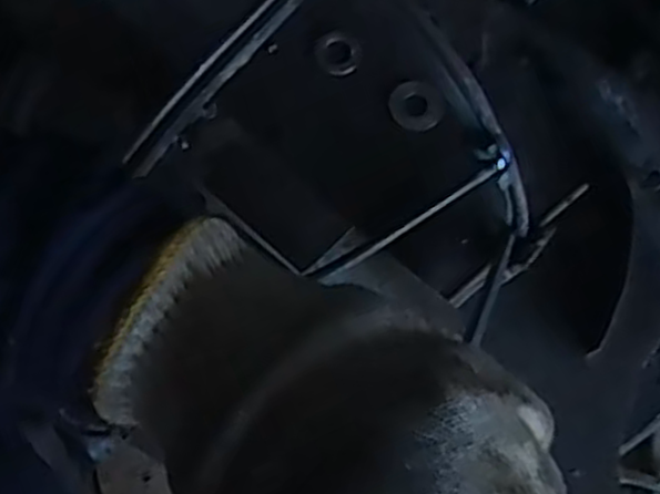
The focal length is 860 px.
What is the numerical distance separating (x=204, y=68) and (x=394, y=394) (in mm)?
148

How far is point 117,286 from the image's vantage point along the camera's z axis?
0.236 m

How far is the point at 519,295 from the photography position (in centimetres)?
41.4

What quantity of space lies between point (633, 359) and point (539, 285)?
0.181 feet

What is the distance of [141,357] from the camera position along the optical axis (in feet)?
0.780

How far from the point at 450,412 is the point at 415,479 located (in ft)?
0.065

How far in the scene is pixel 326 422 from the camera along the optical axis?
0.215 m

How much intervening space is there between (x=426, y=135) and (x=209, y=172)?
0.148 meters

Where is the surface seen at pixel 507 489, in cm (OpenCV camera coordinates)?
(4.4, 6.0, 21.5)

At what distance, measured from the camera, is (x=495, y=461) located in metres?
0.217

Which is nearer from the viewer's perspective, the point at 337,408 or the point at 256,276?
the point at 337,408

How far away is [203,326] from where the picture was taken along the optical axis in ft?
0.792

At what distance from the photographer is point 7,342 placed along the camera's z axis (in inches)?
9.24

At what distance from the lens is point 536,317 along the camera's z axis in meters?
0.412

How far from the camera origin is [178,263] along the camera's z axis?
0.800ft

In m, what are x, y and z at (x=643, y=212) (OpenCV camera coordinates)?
(0.154, -0.017, 0.428)

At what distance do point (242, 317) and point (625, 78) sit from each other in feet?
1.000

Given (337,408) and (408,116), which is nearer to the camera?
(337,408)

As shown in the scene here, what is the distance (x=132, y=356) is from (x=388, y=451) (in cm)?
7.8

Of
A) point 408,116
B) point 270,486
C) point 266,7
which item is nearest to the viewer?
point 270,486

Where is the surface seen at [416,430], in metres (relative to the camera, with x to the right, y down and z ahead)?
(0.021, 0.045, 0.210)

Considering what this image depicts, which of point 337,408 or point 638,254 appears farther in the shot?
point 638,254

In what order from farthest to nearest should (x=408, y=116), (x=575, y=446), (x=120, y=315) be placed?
(x=408, y=116), (x=575, y=446), (x=120, y=315)
